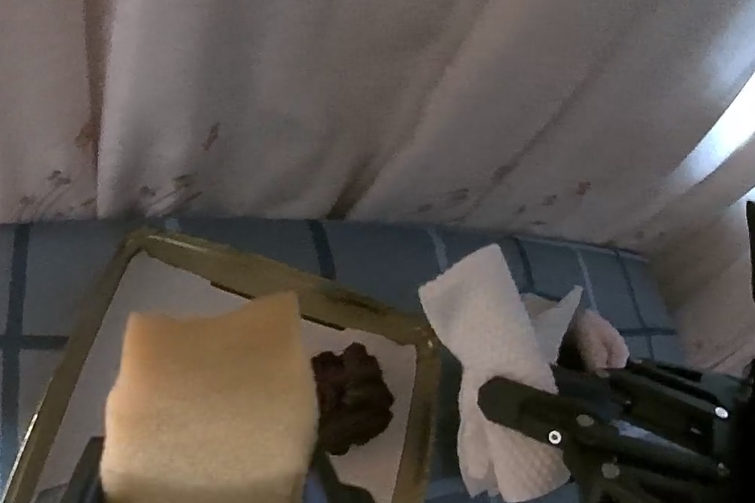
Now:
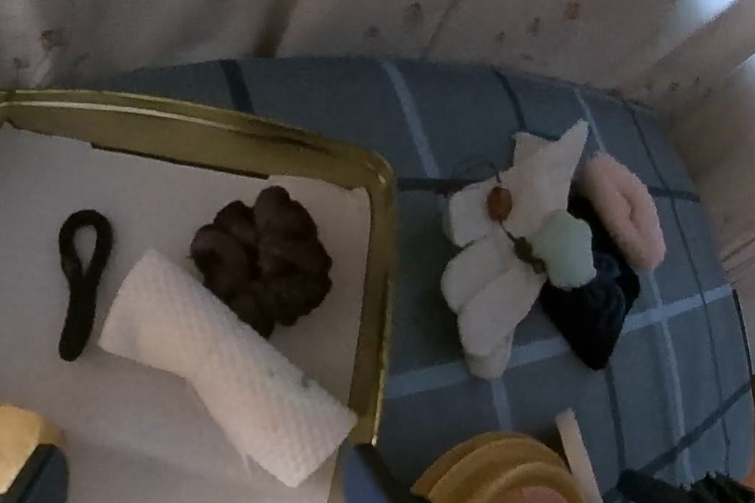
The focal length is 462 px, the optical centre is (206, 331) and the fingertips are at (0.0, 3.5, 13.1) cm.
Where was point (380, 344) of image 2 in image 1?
[422, 461]
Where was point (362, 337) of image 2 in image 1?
[405, 454]
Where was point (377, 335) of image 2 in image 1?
[419, 455]
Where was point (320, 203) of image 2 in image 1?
[383, 355]
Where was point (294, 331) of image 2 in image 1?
[359, 449]
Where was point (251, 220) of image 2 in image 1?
[341, 368]
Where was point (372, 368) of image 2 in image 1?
[413, 477]
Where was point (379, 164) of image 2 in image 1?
[430, 332]
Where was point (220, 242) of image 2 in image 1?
[318, 382]
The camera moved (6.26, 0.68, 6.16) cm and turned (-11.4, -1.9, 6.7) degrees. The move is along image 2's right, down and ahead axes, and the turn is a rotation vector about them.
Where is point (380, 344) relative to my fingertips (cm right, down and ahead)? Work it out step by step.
Same point in image 1: (422, 461)
Lens distortion: too large to triangulate
Depth by eye ≈ 16.2 cm
Right of the camera ≈ 6.5 cm
Down from the camera ≈ 0.5 cm
From the fingertips = (right, down, depth) − fingertips = (6.5, 0.5, 16.2) − (0.0, 3.5, 13.1) = (6.5, -3.0, 3.1) cm
Between the fingers? no
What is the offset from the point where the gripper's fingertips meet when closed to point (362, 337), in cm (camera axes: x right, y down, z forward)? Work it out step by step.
Same point in image 1: (405, 454)
Lens distortion: too large to triangulate
Depth by eye ≈ 18.7 cm
Right of the camera ≈ 6.6 cm
Down from the camera ≈ 0.2 cm
From the fingertips = (right, down, depth) − fingertips = (6.6, 0.2, 18.7) − (0.0, 3.5, 13.1) = (6.6, -3.3, 5.6) cm
Between the fingers? no
